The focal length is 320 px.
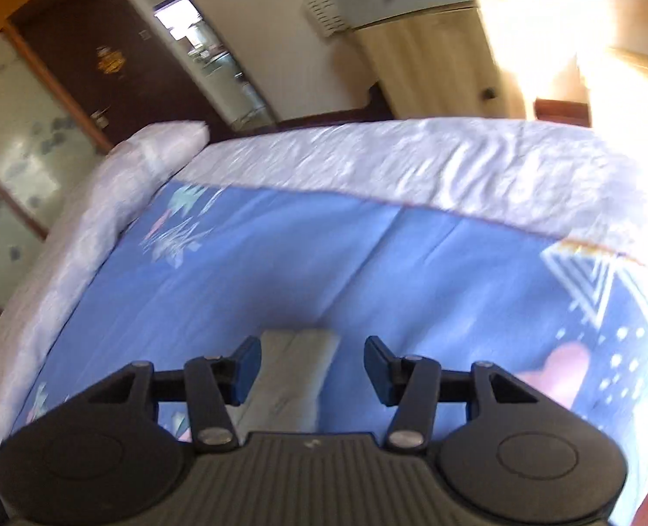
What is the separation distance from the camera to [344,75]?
49.67 inches

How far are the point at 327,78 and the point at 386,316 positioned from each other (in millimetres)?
1432

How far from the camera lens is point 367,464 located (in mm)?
49

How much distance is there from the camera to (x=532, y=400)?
0.06 meters

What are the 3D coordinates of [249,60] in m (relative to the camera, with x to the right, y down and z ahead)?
(-0.411, -1.129, 1.518)

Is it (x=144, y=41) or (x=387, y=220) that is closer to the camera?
(x=387, y=220)

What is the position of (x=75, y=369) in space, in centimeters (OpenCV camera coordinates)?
(-43.4, 18.3, 42.1)

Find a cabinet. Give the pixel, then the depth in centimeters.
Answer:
[425,58], 66.6 centimeters

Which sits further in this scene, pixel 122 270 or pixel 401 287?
pixel 122 270

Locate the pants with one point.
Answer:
[295, 370]

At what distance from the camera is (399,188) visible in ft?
0.93

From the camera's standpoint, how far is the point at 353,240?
0.890 ft

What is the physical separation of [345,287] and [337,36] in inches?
50.05

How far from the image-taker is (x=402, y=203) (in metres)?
0.27

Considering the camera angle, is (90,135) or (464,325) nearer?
(464,325)

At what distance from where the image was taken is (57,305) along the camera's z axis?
54.1 cm

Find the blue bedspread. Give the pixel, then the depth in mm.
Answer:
[273, 257], 315 mm

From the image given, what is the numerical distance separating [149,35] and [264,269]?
2516mm

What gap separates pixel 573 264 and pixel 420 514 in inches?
7.39

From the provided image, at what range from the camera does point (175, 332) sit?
1.074 ft
